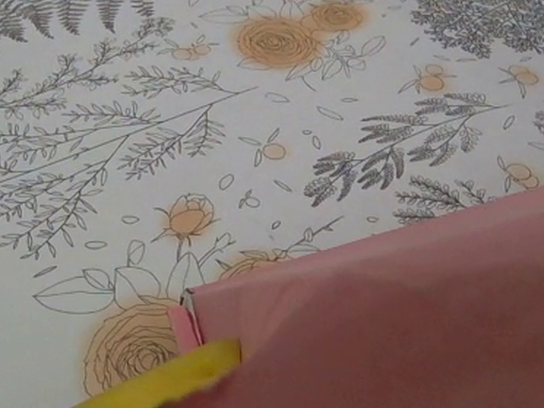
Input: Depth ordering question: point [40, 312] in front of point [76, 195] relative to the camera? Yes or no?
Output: Yes
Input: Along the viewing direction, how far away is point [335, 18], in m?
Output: 0.300
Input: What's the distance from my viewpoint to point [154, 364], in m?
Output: 0.173
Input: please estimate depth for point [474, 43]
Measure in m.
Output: 0.294
